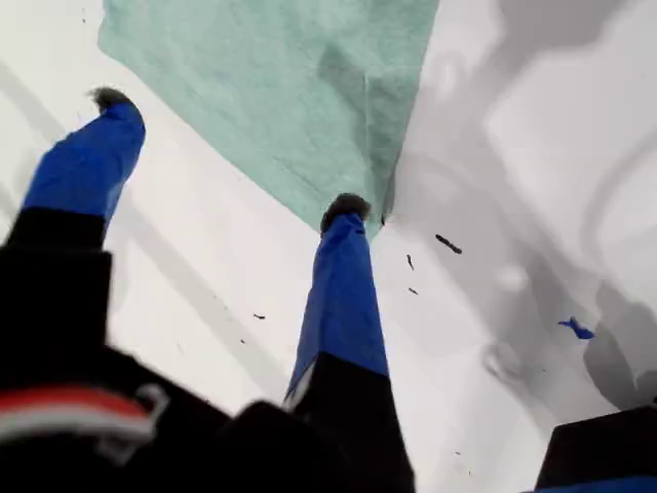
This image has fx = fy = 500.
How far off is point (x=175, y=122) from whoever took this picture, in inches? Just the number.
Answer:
12.8
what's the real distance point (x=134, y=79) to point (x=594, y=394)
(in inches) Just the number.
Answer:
12.6
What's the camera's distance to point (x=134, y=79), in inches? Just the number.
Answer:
13.3
